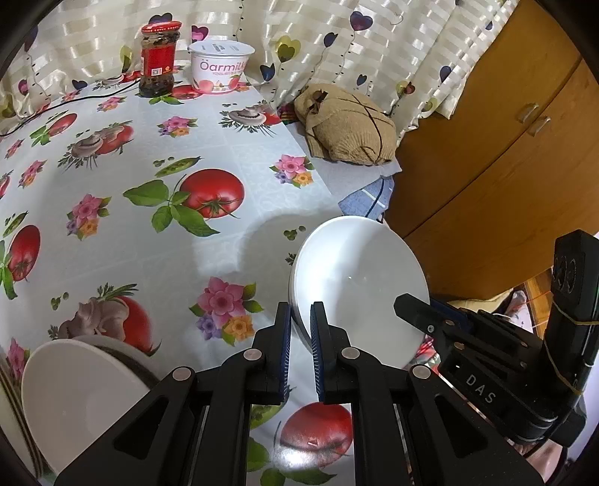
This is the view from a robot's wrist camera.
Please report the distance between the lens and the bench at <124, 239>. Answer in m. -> Around 0.165m.
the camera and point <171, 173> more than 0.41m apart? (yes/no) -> No
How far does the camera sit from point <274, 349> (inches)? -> About 3.3in.
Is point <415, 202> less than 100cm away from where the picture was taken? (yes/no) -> Yes
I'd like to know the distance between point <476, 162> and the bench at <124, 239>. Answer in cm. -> The distance is about 89.6cm.
